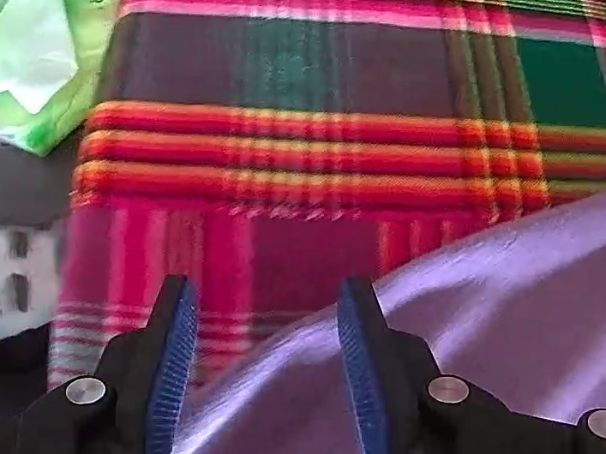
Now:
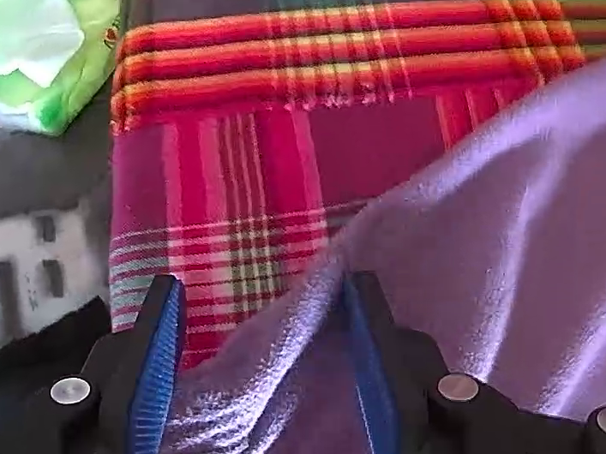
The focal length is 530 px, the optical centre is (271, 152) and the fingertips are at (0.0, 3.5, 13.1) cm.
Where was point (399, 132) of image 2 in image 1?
[335, 253]
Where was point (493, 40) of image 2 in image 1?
[455, 166]
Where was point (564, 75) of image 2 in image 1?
[523, 213]
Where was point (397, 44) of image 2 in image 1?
[355, 159]
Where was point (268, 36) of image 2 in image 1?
[230, 132]
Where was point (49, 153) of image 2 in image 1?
[34, 170]
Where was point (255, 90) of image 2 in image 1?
[206, 188]
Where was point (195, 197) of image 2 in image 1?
[135, 282]
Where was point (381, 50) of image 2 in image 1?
[338, 163]
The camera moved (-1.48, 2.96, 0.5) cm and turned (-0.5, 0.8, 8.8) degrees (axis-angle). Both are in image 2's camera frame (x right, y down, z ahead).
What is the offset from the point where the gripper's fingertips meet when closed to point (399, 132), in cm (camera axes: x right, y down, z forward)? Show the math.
Same point in image 1: (335, 253)
Lens distortion: small
Without the rotation = (335, 253) rotated by (0.5, -0.8, -8.8) degrees = (342, 238)
Parallax in y = 238 - 132 = 106 px
Pixels from centre = 238 - 152 = 86 px
Depth = (focal length × move down - pixels from centre × move ahead) / parallax = (530 × 2.96 - 86 × 0.5) / 106 = (1568.8 - 43) / 106 = 1525.8 / 106 = 14.4 cm
Right of the camera = (x - centre x) × depth / focal length = (399 - 271) × 14.4 / 530 = 3.5 cm
Down from the camera = (y - centre y) × depth / focal length = (132 - 152) × 14.4 / 530 = -0.5 cm
Offset = (right, down, depth) - fingertips = (3.5, -0.5, 14.4) - (0.0, 3.5, 13.1) = (3.5, -4.0, 1.3) cm
Between the fingers? no
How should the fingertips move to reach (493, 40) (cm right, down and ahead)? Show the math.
Same point in image 1: (455, 166)
Lens distortion: too large to triangulate
Depth ≈ 15.3 cm
Right of the camera ≈ 7.0 cm
Down from the camera ≈ -3.5 cm
Offset = (right, down, depth) - fingertips = (7.0, -3.5, 15.3) - (0.0, 3.5, 13.1) = (7.0, -7.0, 2.2) cm
Between the fingers? no
